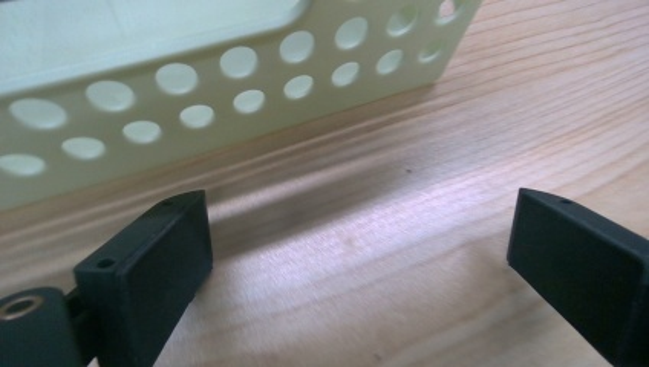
Question: Between the spot at pixel (x=430, y=17) and the spot at pixel (x=424, y=170), which is nearer the lens? Reply in plain English.
Answer: Of the two, the spot at pixel (x=424, y=170) and the spot at pixel (x=430, y=17), the one nearest the camera is the spot at pixel (x=430, y=17).

Question: Between the spot at pixel (x=493, y=233) and the spot at pixel (x=161, y=289), which is nearer the lens? Reply in plain English.
Answer: Of the two, the spot at pixel (x=161, y=289) and the spot at pixel (x=493, y=233), the one nearest the camera is the spot at pixel (x=161, y=289).

Question: Between the spot at pixel (x=372, y=103) and the spot at pixel (x=250, y=103), which is nearer the lens? Reply in plain English.
Answer: Of the two, the spot at pixel (x=250, y=103) and the spot at pixel (x=372, y=103), the one nearest the camera is the spot at pixel (x=250, y=103).

Question: Please report the distance between the lens and the spot at pixel (x=487, y=338). Reply in plain English.
Answer: The spot at pixel (x=487, y=338) is at a depth of 9.3cm.

